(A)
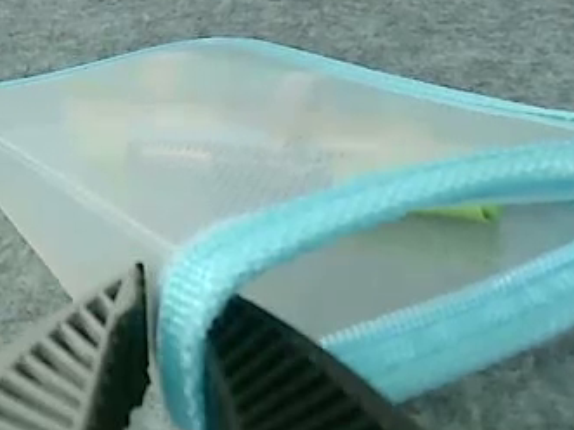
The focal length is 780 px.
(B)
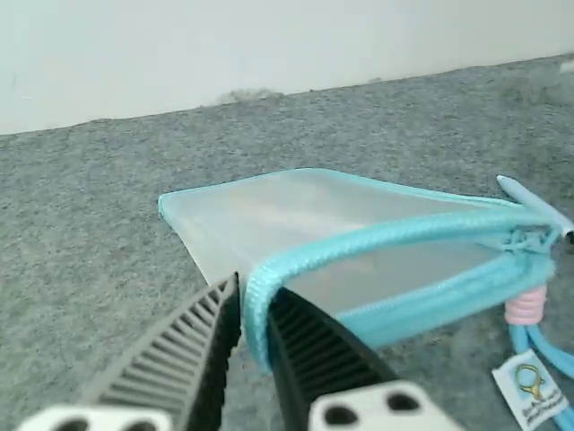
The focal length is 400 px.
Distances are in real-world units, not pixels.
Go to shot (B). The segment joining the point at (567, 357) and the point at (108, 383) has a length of 222 millimeters.
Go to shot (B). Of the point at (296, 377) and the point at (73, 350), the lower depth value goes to the point at (296, 377).
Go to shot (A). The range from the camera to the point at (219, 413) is 104 millimeters.
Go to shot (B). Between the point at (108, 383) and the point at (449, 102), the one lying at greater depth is the point at (449, 102).
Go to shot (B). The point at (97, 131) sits 416 millimeters from the camera.
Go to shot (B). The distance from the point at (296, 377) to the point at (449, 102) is 392 millimeters.
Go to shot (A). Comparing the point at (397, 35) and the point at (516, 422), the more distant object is the point at (397, 35).
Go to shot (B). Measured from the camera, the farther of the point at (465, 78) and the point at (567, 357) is the point at (465, 78).
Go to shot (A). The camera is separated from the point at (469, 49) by 327 millimeters.
